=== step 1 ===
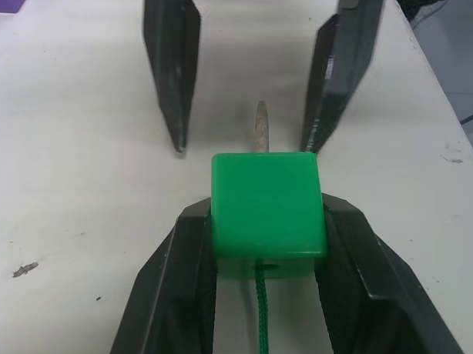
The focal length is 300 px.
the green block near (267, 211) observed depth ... 74 mm
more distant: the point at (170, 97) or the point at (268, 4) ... the point at (268, 4)
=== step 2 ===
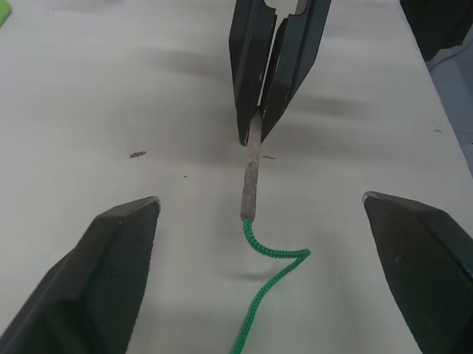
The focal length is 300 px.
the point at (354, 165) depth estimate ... 143 mm
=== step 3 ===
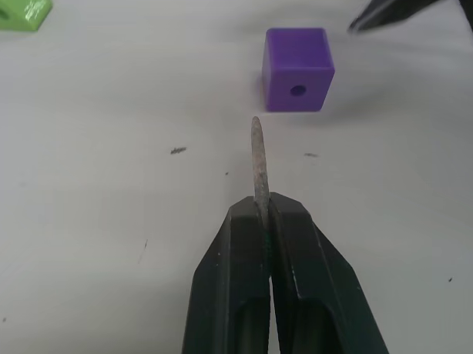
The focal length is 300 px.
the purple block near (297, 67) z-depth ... 129 mm
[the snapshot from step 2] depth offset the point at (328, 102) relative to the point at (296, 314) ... 59 mm
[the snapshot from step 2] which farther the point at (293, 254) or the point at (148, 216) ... the point at (293, 254)
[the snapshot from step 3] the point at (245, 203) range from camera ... 90 mm
